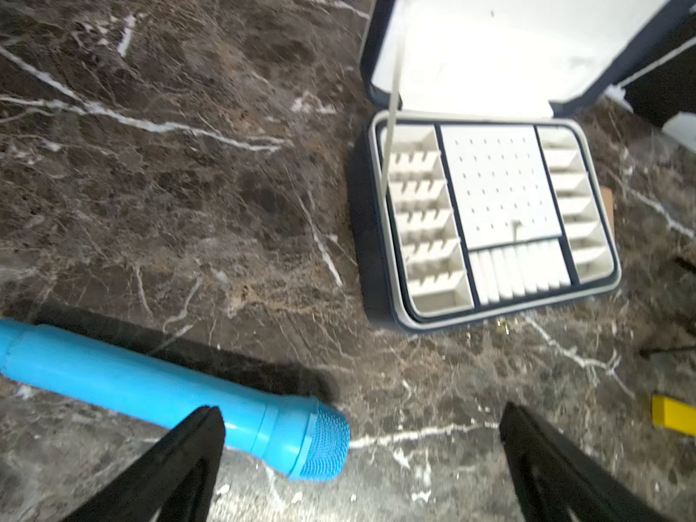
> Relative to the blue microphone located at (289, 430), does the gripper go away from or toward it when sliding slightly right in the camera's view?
away from
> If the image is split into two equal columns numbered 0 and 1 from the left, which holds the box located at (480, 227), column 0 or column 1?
column 1
